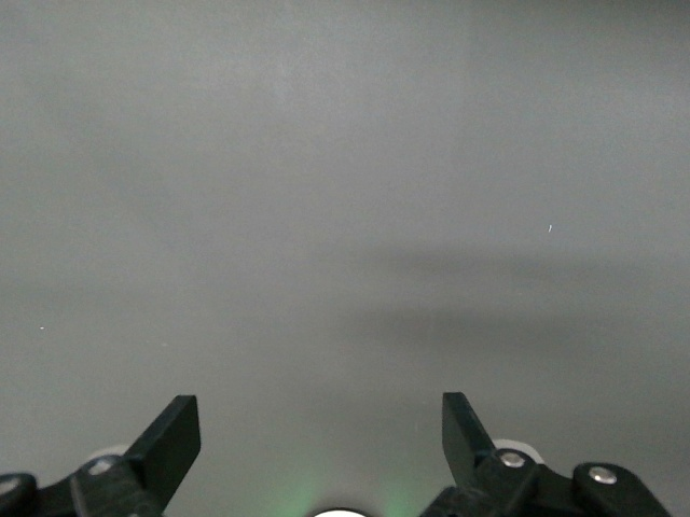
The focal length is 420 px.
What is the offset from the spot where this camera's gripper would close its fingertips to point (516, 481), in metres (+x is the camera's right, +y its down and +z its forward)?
(0.050, -0.011, -0.067)

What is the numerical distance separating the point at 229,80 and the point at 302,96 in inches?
3.57

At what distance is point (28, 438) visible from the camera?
66.5cm

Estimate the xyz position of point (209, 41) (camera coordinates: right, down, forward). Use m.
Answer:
(-0.163, -0.262, 0.489)

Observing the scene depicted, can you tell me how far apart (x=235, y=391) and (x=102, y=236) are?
286 mm

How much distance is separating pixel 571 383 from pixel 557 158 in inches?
12.12

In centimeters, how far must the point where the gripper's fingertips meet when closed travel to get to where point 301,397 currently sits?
46.9

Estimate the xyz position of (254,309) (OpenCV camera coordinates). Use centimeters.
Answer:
(-12.9, 6.4, 57.8)

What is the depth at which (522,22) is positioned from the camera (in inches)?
18.11

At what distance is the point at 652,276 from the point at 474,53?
0.357m

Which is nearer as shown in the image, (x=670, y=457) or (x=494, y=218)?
(x=494, y=218)

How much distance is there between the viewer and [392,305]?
56.1cm

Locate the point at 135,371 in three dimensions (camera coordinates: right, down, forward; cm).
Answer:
(-31.7, 16.1, 61.8)

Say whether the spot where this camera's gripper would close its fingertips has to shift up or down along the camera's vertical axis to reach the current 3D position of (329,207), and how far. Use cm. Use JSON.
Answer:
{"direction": "up", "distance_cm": 13.3}

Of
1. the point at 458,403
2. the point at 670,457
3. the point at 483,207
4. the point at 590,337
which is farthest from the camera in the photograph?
the point at 670,457

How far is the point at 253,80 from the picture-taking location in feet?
1.631

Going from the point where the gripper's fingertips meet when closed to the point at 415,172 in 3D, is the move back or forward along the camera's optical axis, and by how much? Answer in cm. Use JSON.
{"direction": "forward", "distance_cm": 34.8}

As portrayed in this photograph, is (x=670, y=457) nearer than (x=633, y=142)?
No

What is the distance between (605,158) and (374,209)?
0.919ft

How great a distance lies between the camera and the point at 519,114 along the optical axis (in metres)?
0.486

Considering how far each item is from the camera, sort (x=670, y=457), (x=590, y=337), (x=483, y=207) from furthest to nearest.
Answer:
(x=670, y=457)
(x=590, y=337)
(x=483, y=207)

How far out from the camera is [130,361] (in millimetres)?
614

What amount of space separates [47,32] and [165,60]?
0.477 feet

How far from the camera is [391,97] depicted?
49.1 centimetres

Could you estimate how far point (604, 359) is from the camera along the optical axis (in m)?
0.561

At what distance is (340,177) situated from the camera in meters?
0.521

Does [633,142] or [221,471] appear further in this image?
[221,471]
